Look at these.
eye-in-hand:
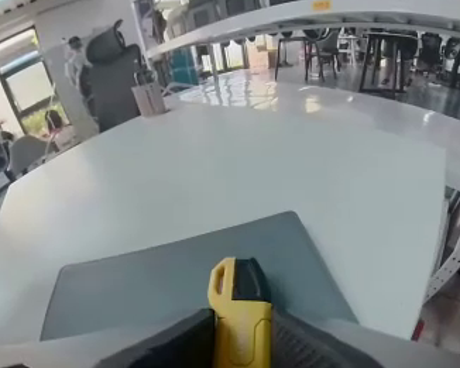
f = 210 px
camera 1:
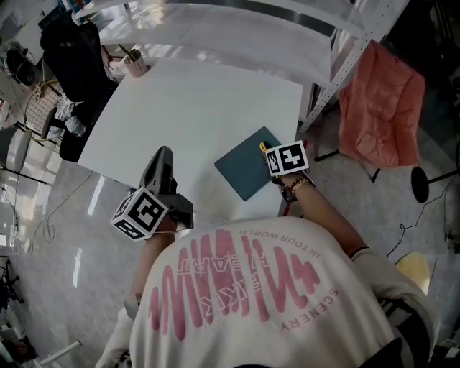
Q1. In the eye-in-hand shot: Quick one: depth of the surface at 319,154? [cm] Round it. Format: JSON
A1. {"answer_cm": 31}

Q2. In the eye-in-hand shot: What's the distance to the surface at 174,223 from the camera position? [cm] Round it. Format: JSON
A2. {"answer_cm": 24}

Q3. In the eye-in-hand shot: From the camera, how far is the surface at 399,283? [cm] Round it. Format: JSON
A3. {"answer_cm": 13}

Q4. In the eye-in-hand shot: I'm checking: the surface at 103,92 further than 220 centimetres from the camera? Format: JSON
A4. {"answer": false}

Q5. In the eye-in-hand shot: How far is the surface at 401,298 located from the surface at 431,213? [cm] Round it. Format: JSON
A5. {"answer_cm": 12}

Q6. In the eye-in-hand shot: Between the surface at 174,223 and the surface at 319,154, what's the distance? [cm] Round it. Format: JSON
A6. {"answer_cm": 23}

